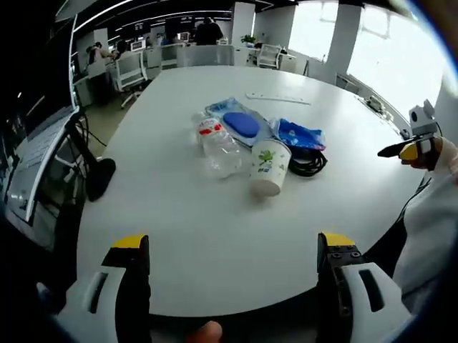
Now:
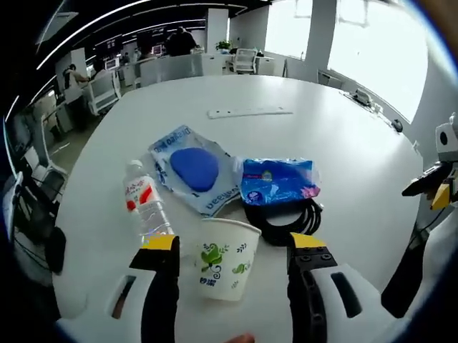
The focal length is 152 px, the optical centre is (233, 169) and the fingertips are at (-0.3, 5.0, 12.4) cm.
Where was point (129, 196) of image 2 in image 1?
[204, 127]
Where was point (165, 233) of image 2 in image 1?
[236, 146]
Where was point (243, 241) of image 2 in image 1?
[283, 153]
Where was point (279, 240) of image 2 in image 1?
[299, 170]
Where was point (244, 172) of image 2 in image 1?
[280, 125]
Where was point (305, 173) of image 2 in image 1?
[316, 136]
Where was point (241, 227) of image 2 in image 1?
[282, 146]
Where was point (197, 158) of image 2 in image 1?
[244, 118]
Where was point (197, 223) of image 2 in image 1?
[247, 152]
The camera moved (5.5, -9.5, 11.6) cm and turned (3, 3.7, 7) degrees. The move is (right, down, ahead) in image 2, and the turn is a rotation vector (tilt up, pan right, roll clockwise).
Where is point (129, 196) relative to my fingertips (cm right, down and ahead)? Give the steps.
Same point in image 1: (204, 127)
Lens distortion: too large to triangulate
Depth by eye ≈ 16.3 cm
Right of the camera ≈ -13.7 cm
Down from the camera ≈ 3.6 cm
From the fingertips = (right, down, depth) - fingertips = (-13.7, 3.6, 16.3) - (-0.3, 5.0, 12.4) = (-13.4, -1.4, 3.9) cm
Between the fingers? no
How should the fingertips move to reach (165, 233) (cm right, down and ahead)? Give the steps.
Same point in image 1: (236, 146)
Lens distortion: too large to triangulate
Depth by eye ≈ 14.8 cm
Right of the camera ≈ -7.7 cm
Down from the camera ≈ 7.2 cm
From the fingertips = (right, down, depth) - fingertips = (-7.7, 7.2, 14.8) - (-0.3, 5.0, 12.4) = (-7.4, 2.2, 2.4) cm
Between the fingers? no
